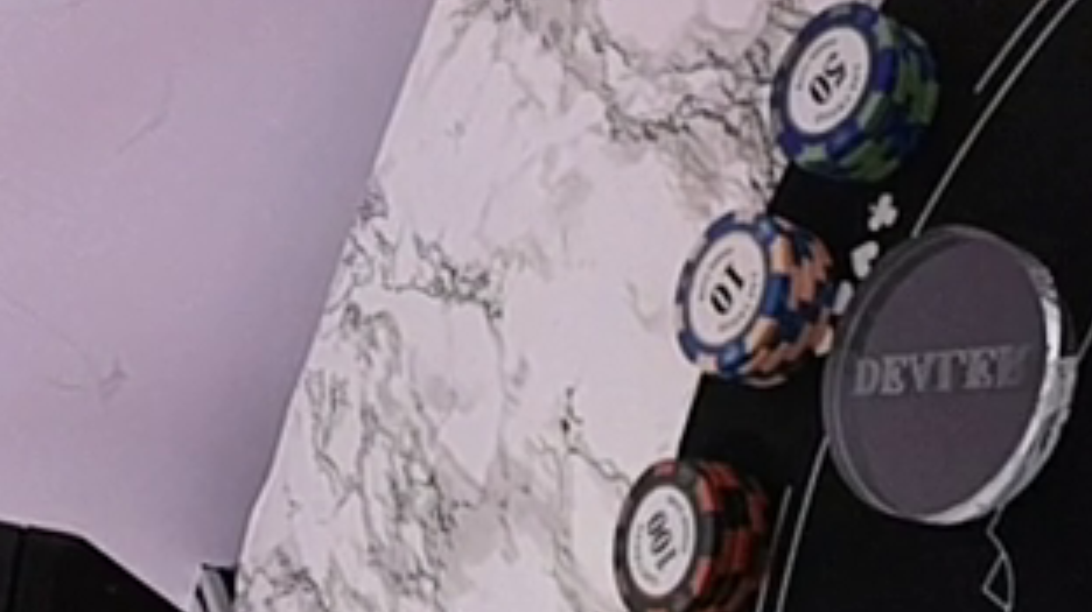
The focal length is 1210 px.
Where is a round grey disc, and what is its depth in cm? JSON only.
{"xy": [953, 368], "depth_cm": 23.2}
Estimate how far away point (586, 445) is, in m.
0.36
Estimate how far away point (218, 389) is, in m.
0.64
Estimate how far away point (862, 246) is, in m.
0.27
